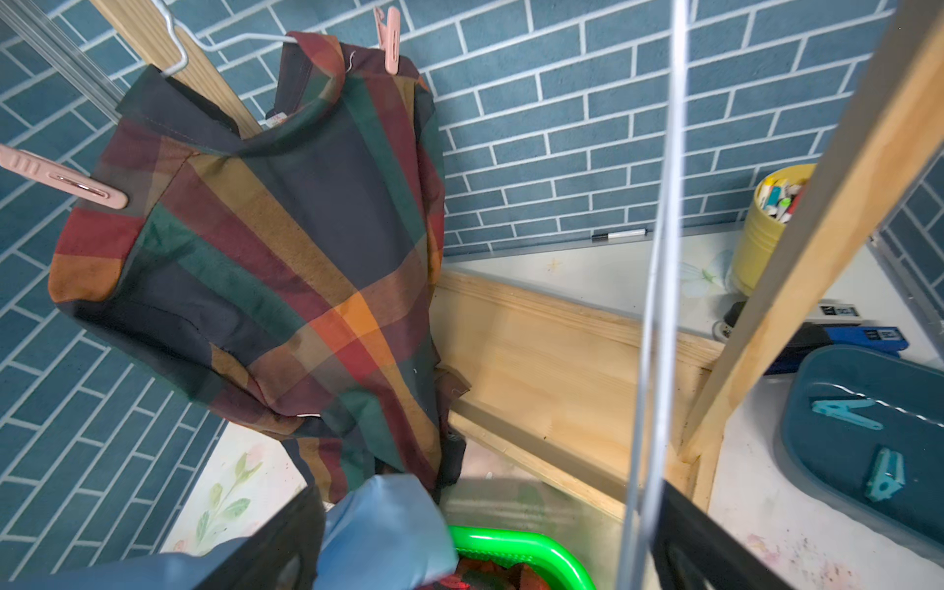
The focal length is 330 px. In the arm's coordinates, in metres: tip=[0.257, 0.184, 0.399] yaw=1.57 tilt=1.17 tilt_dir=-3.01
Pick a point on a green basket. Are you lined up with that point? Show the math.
Green basket: pixel (509, 547)
Spot straight below the gripper: (576, 566)
Error right in the picture ~ -0.063 m
Error up in the picture ~ 0.015 m
Picture right, in the arm's axes = (cos(yaw), sin(yaw)) = (cos(1.57), sin(1.57)) = (0.001, 1.000)
Picture up, in the arm's axes = (-sin(yaw), cos(yaw)) = (-1.000, 0.001)
Move = error right * picture right + error up * picture up = -0.063 * (0.001, 1.000) + 0.015 * (-1.000, 0.001) = (-0.015, -0.063) m
Target = tip + move = (0.257, 0.184) + (-0.015, -0.063) = (0.242, 0.121) m
Length of the move = sqrt((-0.015)**2 + (-0.063)**2) = 0.065 m
Lined up (within 0.02 m)? 0.065 >= 0.02, so no
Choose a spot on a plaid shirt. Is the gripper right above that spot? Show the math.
Plaid shirt: pixel (260, 273)
Spot straight below the gripper: (576, 566)
Error right in the picture ~ -0.249 m
Error up in the picture ~ 0.212 m
Picture right, in the arm's axes = (cos(yaw), sin(yaw)) = (cos(1.57), sin(1.57)) = (0.001, 1.000)
Picture up, in the arm's axes = (-sin(yaw), cos(yaw)) = (-1.000, 0.001)
Move = error right * picture right + error up * picture up = -0.249 * (0.001, 1.000) + 0.212 * (-1.000, 0.001) = (-0.212, -0.249) m
Target = tip + move = (0.257, 0.184) + (-0.212, -0.249) = (0.045, -0.065) m
Length of the move = sqrt((-0.212)**2 + (-0.249)**2) = 0.327 m
Lined up (within 0.02 m)? 0.327 >= 0.02, so no
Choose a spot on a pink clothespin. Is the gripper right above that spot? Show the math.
Pink clothespin: pixel (388, 31)
Spot straight below the gripper: (576, 566)
Error right in the picture ~ -0.091 m
Error up in the picture ~ 0.415 m
Picture right, in the arm's axes = (cos(yaw), sin(yaw)) = (cos(1.57), sin(1.57)) = (0.001, 1.000)
Picture up, in the arm's axes = (-sin(yaw), cos(yaw)) = (-1.000, 0.001)
Move = error right * picture right + error up * picture up = -0.091 * (0.001, 1.000) + 0.415 * (-1.000, 0.001) = (-0.415, -0.091) m
Target = tip + move = (0.257, 0.184) + (-0.415, -0.091) = (-0.158, 0.093) m
Length of the move = sqrt((-0.415)**2 + (-0.091)**2) = 0.425 m
Lined up (within 0.02 m)? 0.425 >= 0.02, so no
